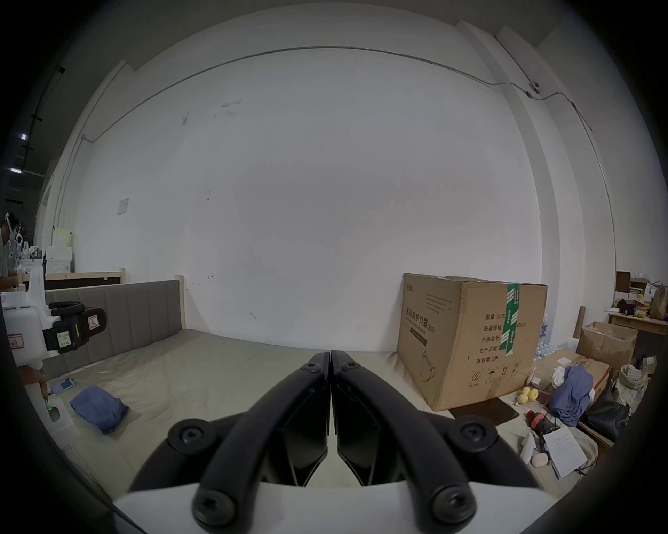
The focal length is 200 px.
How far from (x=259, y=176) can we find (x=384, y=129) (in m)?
0.919

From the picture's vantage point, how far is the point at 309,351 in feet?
3.588

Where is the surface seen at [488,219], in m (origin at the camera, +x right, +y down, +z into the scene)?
(1.134, -0.351, 1.133)

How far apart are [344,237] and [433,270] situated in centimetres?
59.6

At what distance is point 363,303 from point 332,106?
1.417 metres

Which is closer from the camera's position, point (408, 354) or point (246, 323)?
point (408, 354)

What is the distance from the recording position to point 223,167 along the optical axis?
1153 millimetres

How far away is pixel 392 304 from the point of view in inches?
45.42

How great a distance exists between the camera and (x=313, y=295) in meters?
1.157

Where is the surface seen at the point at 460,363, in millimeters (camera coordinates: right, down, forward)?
(434, 330, 538)

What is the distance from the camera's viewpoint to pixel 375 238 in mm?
1149

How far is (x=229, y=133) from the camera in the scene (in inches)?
45.23

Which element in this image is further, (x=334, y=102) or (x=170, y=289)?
(x=334, y=102)

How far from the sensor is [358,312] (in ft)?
3.791

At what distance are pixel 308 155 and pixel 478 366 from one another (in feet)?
4.690

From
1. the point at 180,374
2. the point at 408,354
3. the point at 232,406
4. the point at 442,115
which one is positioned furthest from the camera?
the point at 442,115

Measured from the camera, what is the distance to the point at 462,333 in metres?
0.538

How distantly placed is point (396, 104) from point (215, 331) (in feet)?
7.003

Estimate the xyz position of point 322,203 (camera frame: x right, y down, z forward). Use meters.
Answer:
(-0.070, -0.388, 1.151)

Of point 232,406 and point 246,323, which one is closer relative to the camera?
point 232,406

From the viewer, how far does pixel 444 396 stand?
0.543 metres

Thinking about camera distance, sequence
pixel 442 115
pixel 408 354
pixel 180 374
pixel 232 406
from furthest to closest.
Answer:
pixel 442 115
pixel 408 354
pixel 180 374
pixel 232 406

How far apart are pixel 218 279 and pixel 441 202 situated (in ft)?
5.112
